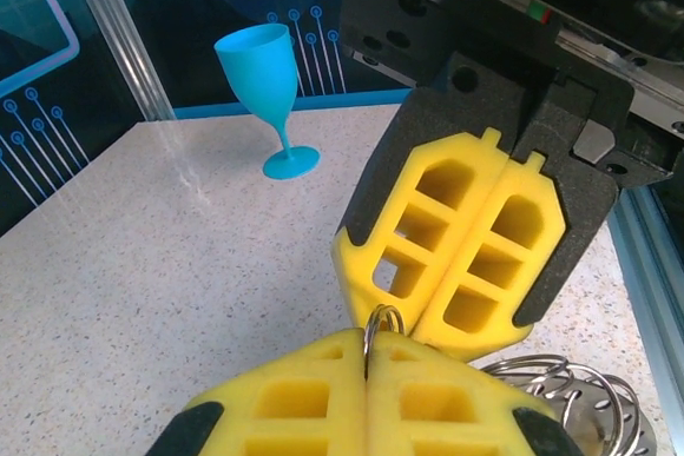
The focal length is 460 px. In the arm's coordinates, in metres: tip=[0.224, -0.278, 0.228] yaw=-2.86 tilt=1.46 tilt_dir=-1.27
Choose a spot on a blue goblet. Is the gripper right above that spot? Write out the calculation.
Blue goblet: at (268, 71)
Spot straight below the gripper: below the image
Offset right in the image ≈ -0.120 m
Offset up in the image ≈ 0.412 m
Image right, in the arm's axes = (cos(yaw), sin(yaw)) = (cos(-2.86), sin(-2.86)) = (-0.961, -0.278)
Image up, in the arm's axes = (-sin(yaw), cos(yaw)) = (0.278, -0.961)
Move = offset right × image right + offset up × image up = -0.120 × (-0.961, -0.278) + 0.412 × (0.278, -0.961) = (0.230, -0.363) m
Target = tip + move = (0.224, -0.278) + (0.230, -0.363) = (0.454, -0.641) m
Distance to move = √(0.230² + (-0.363)²) = 0.430 m
Lined up (within 0.02 m)? 0.430 ≥ 0.02, so no
